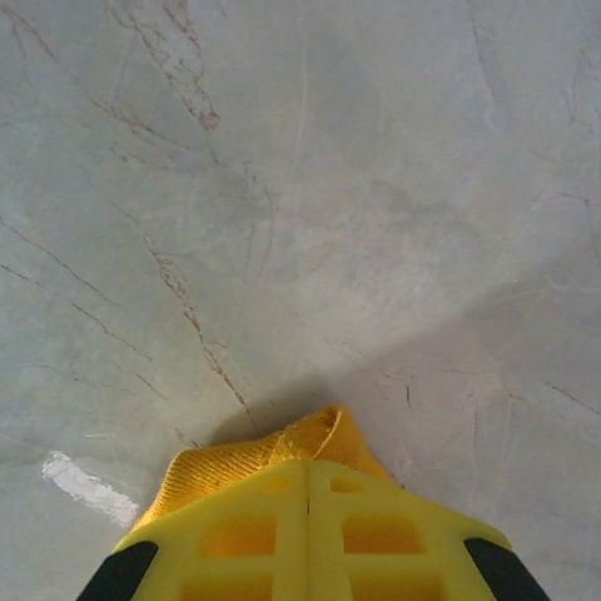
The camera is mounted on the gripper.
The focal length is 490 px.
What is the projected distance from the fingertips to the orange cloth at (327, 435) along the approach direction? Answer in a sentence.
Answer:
Ignoring sideways offset, the orange cloth at (327, 435) is ahead of the fingertips along the gripper's axis by 12mm.
